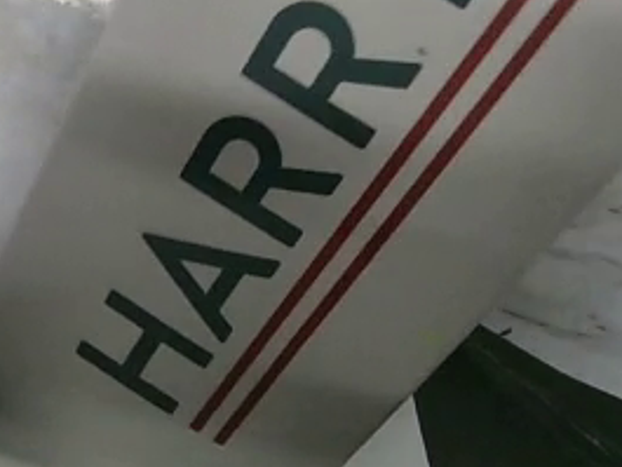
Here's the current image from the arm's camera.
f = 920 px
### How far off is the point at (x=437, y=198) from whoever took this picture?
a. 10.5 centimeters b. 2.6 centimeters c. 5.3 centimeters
a.

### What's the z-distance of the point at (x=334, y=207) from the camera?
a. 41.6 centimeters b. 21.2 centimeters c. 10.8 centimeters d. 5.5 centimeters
c.

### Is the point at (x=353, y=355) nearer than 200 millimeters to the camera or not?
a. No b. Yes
b.

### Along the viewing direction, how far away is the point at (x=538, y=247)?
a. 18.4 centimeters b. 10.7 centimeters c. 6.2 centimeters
b.

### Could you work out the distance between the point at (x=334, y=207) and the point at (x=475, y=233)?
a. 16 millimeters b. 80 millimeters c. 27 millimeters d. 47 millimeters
a.

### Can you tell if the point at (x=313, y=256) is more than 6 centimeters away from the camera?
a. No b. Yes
b.

